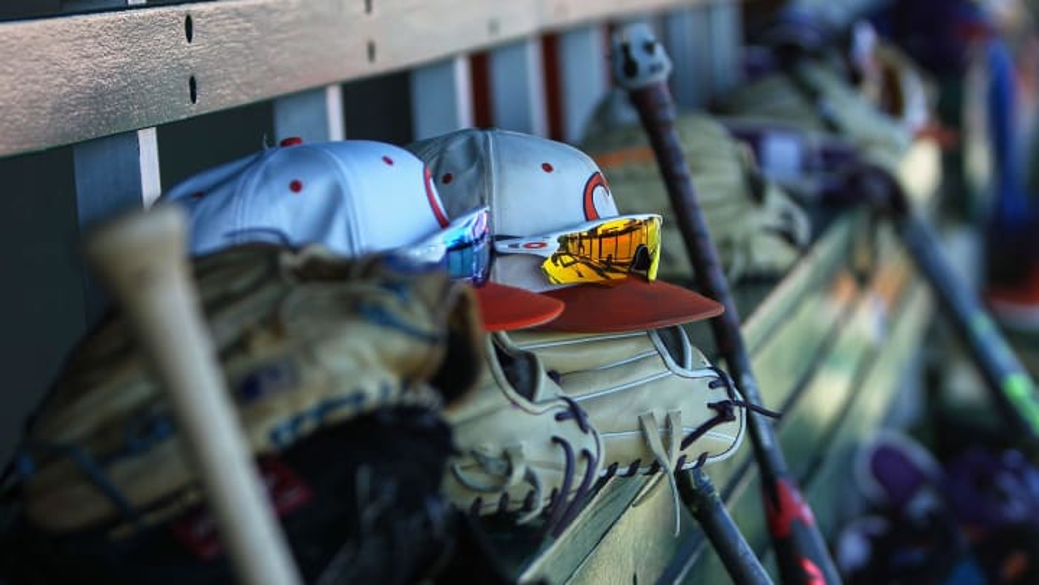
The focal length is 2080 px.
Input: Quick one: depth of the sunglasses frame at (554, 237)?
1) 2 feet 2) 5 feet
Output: 2
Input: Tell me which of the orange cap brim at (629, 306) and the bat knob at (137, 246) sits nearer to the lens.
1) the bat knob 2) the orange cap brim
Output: 1
